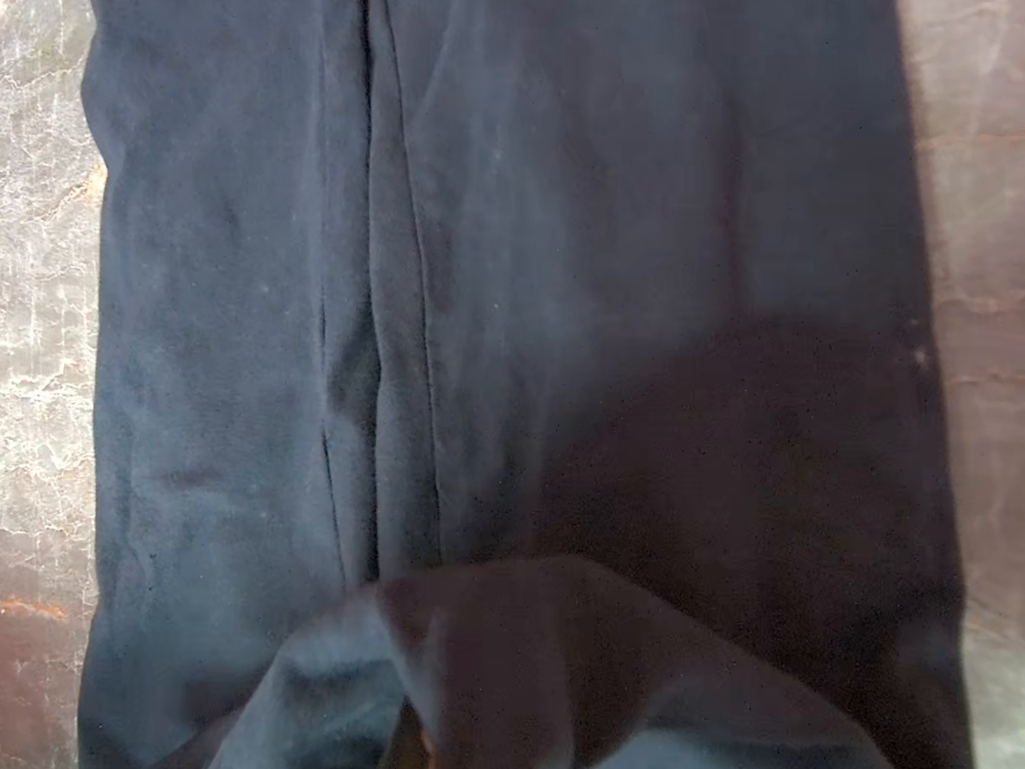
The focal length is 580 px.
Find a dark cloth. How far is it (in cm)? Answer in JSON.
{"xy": [527, 254], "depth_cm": 14.5}
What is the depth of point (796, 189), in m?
0.129
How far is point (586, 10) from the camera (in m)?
0.140
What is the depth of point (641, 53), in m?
0.137
